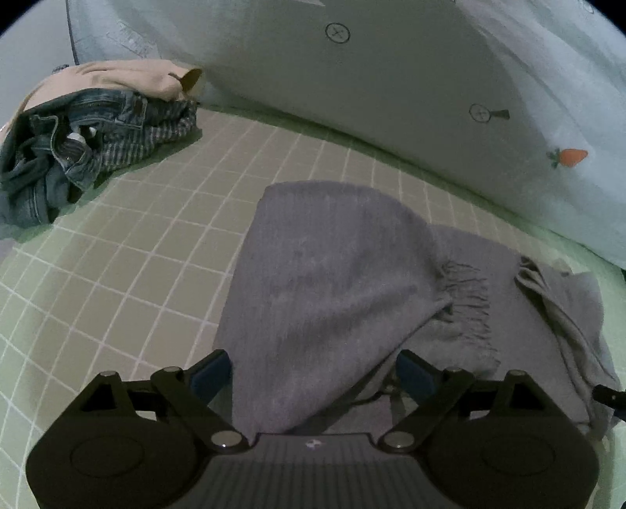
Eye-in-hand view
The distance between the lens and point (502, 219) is 37.2cm.
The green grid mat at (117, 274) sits 21.7cm from the camera.
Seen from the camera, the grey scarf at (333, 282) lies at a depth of 19.4cm.
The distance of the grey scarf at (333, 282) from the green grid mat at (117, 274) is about 19.1cm.
